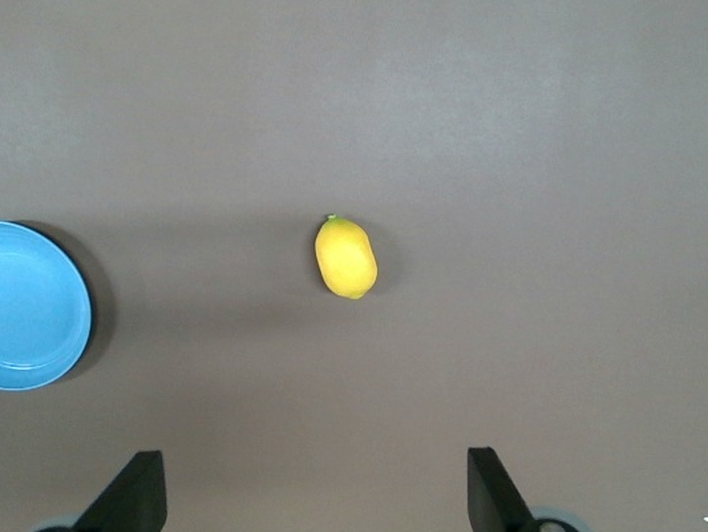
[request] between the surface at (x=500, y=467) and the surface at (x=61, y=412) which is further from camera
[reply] surface at (x=61, y=412)
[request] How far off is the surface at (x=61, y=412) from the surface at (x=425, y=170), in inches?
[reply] 20.7
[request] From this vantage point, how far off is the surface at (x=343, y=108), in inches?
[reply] 21.7
